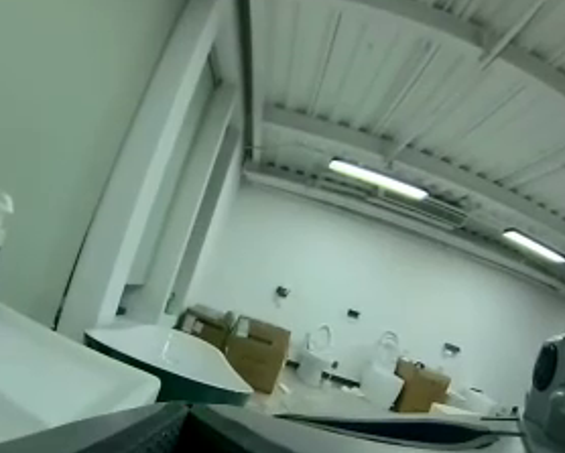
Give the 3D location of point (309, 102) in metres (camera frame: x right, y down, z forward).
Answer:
(0.311, -1.247, 3.132)

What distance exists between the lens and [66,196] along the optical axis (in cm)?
97.8

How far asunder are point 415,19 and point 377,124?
61.78 inches

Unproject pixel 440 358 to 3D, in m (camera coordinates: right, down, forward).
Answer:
(2.558, 1.971, 4.633)

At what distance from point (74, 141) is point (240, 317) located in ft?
7.944

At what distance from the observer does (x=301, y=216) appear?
15.013 feet

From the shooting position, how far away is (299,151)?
4.065 meters

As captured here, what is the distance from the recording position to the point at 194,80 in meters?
1.551

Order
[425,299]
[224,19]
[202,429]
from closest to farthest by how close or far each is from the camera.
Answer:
[202,429] → [224,19] → [425,299]

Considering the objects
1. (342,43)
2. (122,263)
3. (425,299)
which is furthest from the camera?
(425,299)

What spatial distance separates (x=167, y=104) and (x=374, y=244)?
12.865ft

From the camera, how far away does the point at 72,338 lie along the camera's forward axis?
111.5 centimetres

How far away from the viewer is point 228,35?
6.564 ft

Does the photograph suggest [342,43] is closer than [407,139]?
Yes

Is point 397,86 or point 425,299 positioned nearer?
point 397,86

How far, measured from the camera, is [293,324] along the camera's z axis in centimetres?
434.3

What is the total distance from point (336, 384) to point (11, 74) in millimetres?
4604

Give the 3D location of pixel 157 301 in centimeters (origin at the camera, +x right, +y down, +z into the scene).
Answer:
(-93.3, 57.8, 215.5)

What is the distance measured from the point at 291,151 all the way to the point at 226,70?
1.823 metres

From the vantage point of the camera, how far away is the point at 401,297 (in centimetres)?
466.4

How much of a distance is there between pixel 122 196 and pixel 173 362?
3.612 ft

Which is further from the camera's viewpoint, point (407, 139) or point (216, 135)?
point (407, 139)

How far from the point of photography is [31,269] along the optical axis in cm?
85.7
